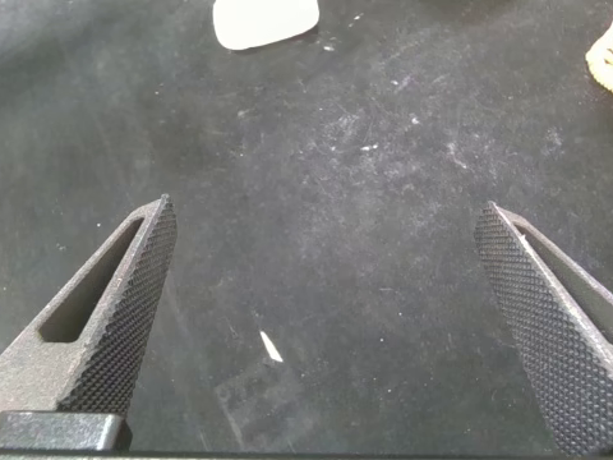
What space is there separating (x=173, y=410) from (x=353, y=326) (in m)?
0.123

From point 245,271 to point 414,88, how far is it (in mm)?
178

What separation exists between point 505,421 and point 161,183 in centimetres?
27.5

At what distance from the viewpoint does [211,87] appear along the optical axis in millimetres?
345

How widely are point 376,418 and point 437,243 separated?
0.109m

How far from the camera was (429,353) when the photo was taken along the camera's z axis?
0.776 ft

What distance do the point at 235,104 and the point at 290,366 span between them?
0.207 m

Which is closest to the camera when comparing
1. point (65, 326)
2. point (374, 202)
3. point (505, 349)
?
point (65, 326)

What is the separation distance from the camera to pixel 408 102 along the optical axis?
0.300 meters

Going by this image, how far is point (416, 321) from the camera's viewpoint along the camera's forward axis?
0.244 m

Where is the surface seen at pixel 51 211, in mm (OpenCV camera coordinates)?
(-209, -15, 332)

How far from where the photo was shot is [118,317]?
0.098 meters

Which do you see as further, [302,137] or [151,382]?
[302,137]

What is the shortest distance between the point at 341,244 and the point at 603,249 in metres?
0.149

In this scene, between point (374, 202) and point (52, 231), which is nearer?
point (374, 202)

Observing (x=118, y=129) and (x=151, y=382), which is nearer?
(x=151, y=382)

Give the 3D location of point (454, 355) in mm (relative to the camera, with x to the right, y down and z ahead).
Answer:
(83, 70, 233)

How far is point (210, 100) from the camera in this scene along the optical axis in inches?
13.40

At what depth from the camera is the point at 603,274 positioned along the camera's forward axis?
23.3 centimetres

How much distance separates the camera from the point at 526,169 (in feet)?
0.867

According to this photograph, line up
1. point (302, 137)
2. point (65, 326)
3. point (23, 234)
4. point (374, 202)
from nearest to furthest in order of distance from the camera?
point (65, 326) < point (374, 202) < point (302, 137) < point (23, 234)

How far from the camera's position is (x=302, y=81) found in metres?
0.328

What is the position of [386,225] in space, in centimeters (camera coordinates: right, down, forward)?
(5.1, -0.3, 27.0)
